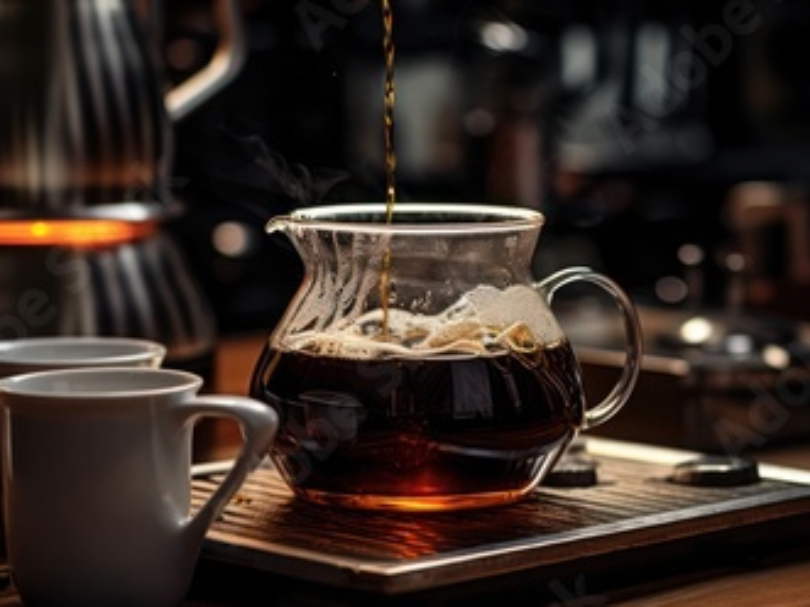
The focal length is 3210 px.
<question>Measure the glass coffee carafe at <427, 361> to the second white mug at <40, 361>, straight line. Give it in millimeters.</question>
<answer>I'd say 178 millimeters.</answer>
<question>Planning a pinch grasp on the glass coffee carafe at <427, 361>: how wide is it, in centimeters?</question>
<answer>Around 15.4 centimeters across.</answer>
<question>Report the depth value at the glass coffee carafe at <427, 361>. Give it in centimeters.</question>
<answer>Somewhere near 129.1 centimeters.</answer>
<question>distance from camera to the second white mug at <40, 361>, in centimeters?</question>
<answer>The depth is 136.2 centimeters.</answer>
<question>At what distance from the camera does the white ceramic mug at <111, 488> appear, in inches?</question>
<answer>Looks like 48.7 inches.</answer>
